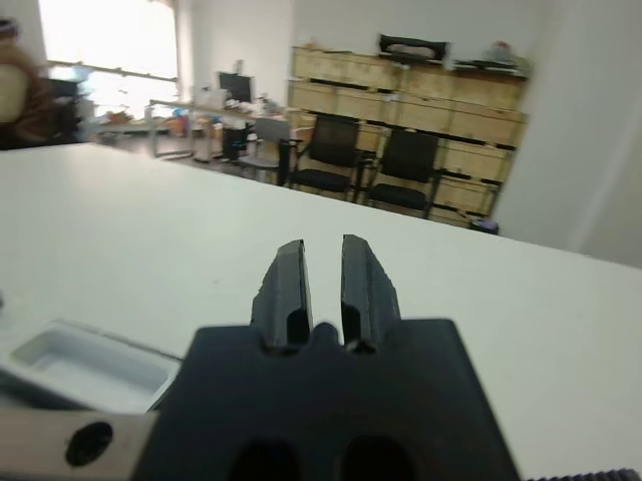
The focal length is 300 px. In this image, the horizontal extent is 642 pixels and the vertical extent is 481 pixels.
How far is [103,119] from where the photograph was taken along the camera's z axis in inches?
133.53

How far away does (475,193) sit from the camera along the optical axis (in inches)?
103.71

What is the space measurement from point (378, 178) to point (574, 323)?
2.502 meters

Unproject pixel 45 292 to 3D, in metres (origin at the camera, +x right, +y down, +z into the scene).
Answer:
(-0.245, 0.030, 0.250)

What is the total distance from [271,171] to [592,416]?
8.719ft

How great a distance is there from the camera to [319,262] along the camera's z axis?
381 mm

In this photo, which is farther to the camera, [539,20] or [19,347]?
[539,20]

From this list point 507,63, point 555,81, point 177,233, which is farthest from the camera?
point 507,63

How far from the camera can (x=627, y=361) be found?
0.964 ft

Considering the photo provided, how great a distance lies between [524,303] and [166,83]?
531.4cm

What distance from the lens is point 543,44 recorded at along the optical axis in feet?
7.562

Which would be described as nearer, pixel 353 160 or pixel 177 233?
pixel 177 233

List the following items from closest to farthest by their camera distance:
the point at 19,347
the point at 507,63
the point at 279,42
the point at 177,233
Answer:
1. the point at 19,347
2. the point at 177,233
3. the point at 507,63
4. the point at 279,42

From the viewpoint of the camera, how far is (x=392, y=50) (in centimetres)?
267.2

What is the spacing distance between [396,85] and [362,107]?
36.3 centimetres

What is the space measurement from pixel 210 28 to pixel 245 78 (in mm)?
1099

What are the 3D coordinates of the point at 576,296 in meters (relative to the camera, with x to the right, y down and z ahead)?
(0.340, 0.054, 0.410)

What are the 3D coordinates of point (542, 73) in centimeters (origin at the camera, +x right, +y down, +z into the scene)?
(165.8, -144.6, 230.6)

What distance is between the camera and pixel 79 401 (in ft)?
0.489

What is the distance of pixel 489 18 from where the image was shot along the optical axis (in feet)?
8.001

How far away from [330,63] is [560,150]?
2.173 metres

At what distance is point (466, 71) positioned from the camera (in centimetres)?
253.5

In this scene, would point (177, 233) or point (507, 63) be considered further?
point (507, 63)
